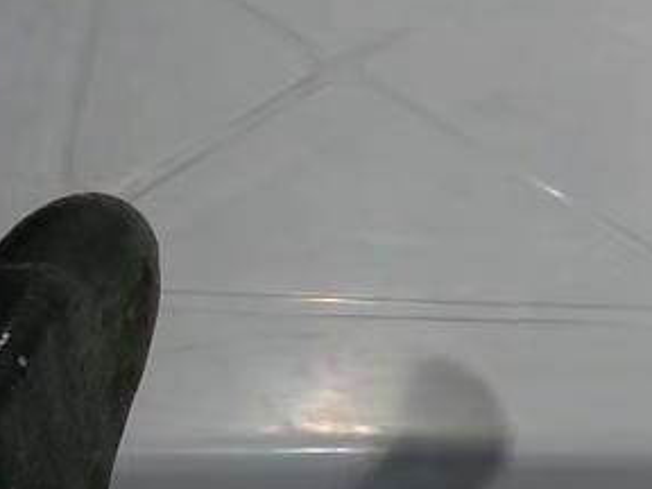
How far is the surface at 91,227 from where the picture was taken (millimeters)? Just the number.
95

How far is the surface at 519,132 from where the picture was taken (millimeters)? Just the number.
243

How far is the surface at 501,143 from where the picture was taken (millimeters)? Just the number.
238

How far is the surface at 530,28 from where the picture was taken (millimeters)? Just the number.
299

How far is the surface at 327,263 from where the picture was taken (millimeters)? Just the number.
189

